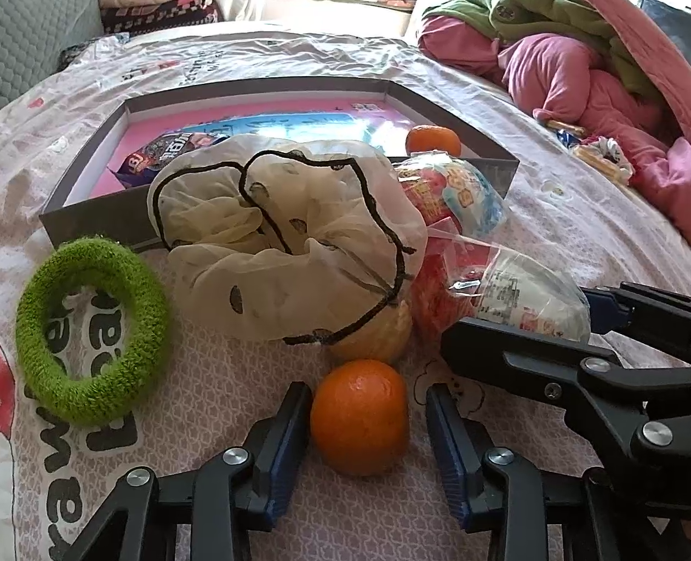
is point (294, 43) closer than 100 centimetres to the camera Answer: yes
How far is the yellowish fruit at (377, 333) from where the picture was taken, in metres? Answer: About 0.112 metres.
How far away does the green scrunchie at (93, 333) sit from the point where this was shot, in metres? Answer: Close to 0.110 metres.
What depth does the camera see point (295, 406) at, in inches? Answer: The camera is 3.9 inches from point (295, 406).
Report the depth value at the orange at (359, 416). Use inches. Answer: It's roughly 3.5 inches from the lens.
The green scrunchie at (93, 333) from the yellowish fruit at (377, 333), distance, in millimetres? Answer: Best guess: 116 millimetres.
